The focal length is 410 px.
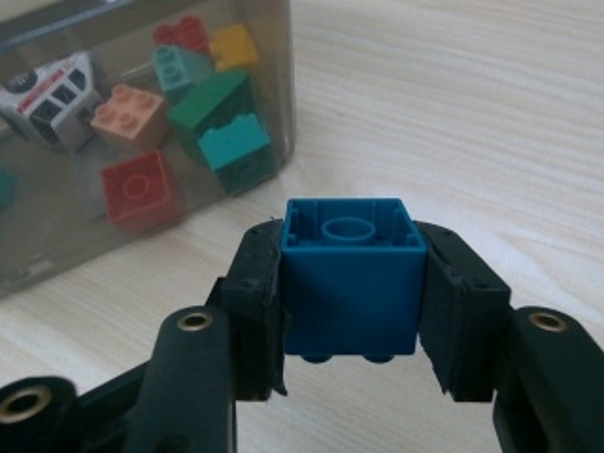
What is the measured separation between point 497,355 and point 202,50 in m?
0.125

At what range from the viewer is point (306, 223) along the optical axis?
10.7cm

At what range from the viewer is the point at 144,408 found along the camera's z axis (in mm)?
51

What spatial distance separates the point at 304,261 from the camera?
8.6 cm

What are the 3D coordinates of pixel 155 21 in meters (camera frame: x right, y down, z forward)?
(-0.040, -0.056, 0.112)

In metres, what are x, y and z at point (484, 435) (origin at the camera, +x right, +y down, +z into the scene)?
(0.074, 0.084, 0.163)

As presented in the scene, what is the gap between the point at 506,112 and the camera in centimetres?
23.4

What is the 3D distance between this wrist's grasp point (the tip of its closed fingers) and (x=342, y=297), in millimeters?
25

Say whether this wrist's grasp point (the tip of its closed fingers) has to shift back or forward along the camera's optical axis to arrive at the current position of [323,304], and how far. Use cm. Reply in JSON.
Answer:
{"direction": "back", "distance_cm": 2.3}

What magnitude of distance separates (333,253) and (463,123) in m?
0.184

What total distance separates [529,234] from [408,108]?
10.0cm

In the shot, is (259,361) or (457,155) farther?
(457,155)

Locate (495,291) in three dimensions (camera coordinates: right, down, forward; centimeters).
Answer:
(3.3, 1.1, 6.9)

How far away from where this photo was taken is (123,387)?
65mm

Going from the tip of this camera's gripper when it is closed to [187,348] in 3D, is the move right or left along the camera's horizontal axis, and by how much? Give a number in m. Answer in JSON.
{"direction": "left", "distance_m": 0.029}

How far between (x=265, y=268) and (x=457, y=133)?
0.625 feet

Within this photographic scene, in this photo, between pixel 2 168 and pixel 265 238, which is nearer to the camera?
pixel 265 238

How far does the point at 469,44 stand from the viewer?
263 mm

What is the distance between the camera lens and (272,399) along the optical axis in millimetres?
178

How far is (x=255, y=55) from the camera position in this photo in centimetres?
15.2

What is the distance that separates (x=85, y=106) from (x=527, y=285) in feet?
0.641

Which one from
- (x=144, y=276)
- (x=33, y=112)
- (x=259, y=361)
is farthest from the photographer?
(x=144, y=276)

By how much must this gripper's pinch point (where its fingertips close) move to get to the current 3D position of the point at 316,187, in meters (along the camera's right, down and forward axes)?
(-0.004, -0.028, 0.113)

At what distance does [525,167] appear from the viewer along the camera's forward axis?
0.217m

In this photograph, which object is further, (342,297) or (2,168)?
(2,168)

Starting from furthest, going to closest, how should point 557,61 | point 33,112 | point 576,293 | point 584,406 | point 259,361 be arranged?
point 557,61 → point 576,293 → point 33,112 → point 259,361 → point 584,406
